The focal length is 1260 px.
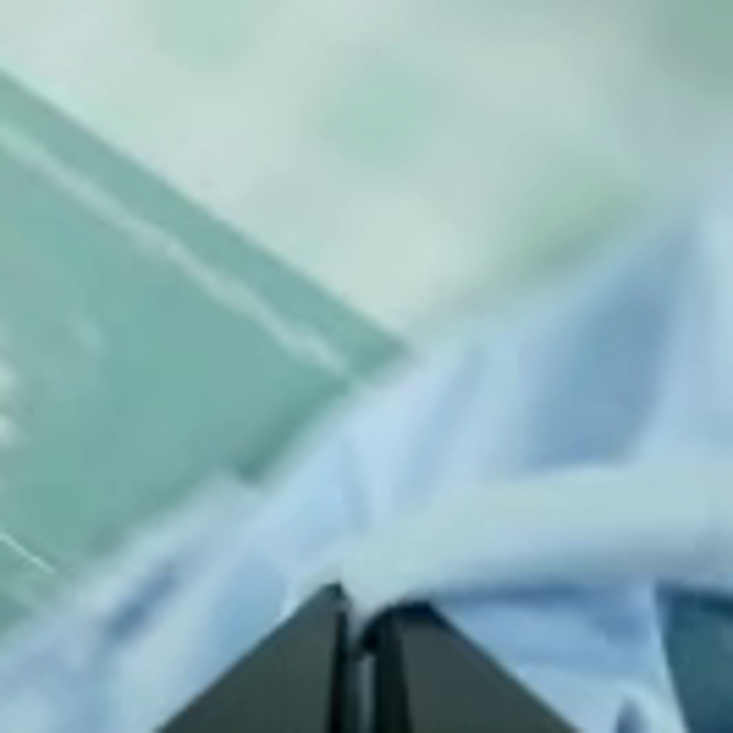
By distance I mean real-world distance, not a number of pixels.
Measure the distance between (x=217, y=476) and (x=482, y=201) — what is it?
0.428 feet

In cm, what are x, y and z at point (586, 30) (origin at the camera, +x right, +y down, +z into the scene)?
(7.3, -11.2, 42.2)

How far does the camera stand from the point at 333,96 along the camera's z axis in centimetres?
44.7

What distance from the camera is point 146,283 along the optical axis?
1.498 feet

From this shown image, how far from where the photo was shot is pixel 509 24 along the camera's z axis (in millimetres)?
431

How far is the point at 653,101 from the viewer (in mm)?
411

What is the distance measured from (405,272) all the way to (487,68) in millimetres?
75

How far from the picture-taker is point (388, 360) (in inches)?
16.71

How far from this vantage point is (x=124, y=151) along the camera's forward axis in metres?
0.469

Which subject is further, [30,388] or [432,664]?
[30,388]

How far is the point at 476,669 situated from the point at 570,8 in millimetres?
314

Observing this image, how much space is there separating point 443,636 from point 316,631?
0.68 inches

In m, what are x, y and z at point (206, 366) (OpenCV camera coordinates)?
(-0.056, 0.000, 0.444)

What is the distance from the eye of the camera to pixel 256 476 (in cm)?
43.1

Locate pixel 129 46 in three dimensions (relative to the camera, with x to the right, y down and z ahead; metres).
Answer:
(-0.089, -0.120, 0.475)

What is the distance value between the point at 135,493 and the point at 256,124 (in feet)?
0.457

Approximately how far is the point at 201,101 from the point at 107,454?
0.133 metres

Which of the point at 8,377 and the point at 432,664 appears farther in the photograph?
the point at 8,377

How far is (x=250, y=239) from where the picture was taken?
17.60 inches

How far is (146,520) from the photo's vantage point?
0.442 m
